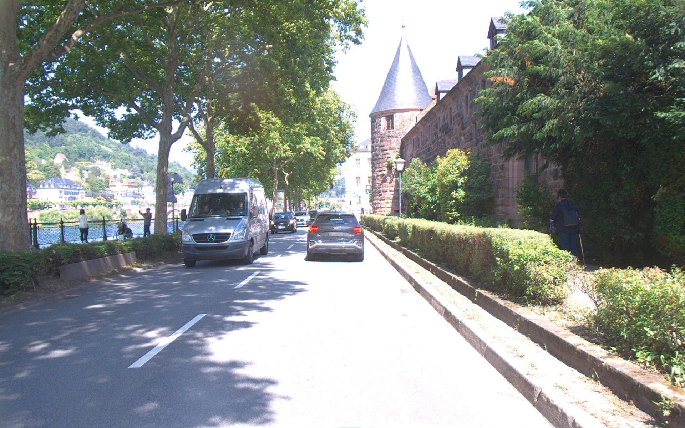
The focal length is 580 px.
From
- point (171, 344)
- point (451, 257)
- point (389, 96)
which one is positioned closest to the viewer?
point (171, 344)

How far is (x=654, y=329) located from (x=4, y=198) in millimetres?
15330

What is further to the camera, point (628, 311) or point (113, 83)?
point (113, 83)

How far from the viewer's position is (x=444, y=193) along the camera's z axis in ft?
102

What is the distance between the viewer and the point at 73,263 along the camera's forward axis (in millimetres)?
13327

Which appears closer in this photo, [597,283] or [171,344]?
[597,283]

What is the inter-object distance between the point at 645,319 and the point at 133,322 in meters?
6.40

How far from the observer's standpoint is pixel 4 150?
14898 mm

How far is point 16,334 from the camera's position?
7.75 metres

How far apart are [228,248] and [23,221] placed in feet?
17.6

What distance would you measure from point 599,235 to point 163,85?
80.3ft

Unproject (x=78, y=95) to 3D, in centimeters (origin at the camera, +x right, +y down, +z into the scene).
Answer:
(-1301, -530, 2780)

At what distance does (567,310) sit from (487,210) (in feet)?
80.6

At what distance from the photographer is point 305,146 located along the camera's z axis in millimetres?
59927

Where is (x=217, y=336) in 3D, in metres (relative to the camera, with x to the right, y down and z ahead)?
(-1.60, 1.47, 7.05)

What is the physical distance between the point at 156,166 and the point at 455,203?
15071mm

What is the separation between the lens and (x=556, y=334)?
5.72m

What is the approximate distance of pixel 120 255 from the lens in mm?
16188

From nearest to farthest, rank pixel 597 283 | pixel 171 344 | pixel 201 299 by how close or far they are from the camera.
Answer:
pixel 597 283 < pixel 171 344 < pixel 201 299

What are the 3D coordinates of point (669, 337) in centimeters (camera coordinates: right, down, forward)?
(249, 94, 445)

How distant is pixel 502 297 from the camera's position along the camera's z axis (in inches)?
309

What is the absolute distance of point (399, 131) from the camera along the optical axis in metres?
62.7

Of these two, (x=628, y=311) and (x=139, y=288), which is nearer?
(x=628, y=311)
